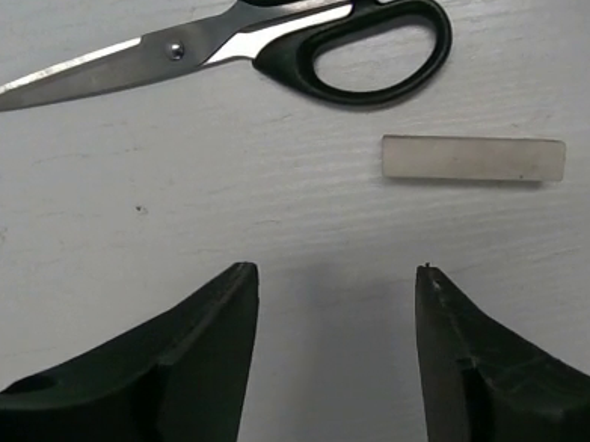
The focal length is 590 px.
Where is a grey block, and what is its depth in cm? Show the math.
Location: (473, 160)
Opposite edges: (380, 158), (564, 162)
Span in the image = √((564 − 380)² + (162 − 158)²) = 184 px
True span ≈ 5.4 cm
Distance = focal length × true span ÷ span in the image = 590 × 5.4 ÷ 184 = 17.3 cm
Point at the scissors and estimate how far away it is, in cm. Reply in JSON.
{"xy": [263, 32], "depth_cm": 18.5}
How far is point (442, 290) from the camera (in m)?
0.12
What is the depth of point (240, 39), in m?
0.19
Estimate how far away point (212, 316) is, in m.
0.11
